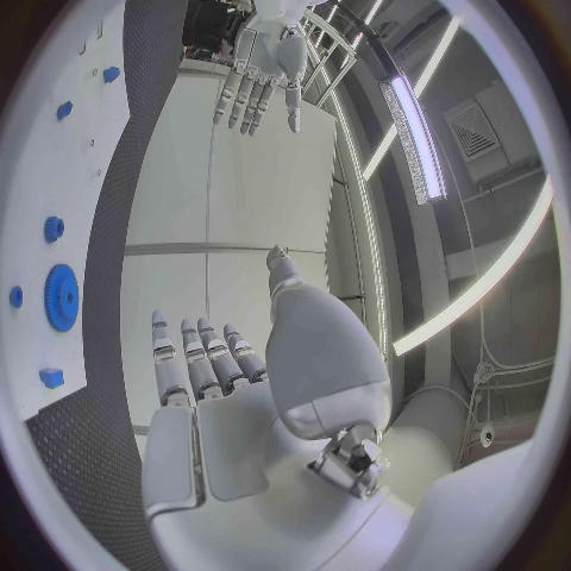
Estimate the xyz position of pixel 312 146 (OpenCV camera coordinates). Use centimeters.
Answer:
(24.1, -82.5, 102.3)

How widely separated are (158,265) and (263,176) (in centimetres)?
76.3

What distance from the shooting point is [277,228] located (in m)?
1.009

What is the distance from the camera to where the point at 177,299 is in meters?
0.756

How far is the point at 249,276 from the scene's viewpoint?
0.918 m

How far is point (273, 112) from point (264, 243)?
0.773 meters

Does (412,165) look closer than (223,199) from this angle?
Yes

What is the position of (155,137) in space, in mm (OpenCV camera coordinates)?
(-763, -725, 649)

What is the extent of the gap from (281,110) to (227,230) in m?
0.808

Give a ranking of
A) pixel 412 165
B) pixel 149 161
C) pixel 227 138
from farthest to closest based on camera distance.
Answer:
pixel 227 138, pixel 149 161, pixel 412 165

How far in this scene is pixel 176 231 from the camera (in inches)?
30.41

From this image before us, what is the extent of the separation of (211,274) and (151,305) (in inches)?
14.10

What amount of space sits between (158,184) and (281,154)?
2.619 ft

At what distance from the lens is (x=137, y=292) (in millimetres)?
662

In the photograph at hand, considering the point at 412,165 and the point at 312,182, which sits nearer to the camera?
the point at 412,165

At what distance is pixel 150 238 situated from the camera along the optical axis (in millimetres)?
704

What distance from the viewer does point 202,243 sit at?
82.9 centimetres

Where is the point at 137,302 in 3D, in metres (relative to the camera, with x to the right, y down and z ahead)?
(-0.750, 0.075, 0.651)

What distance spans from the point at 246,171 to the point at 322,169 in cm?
57.0

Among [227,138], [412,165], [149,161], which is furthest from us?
[227,138]

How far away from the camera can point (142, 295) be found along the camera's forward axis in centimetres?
67.2

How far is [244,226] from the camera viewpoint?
0.925m
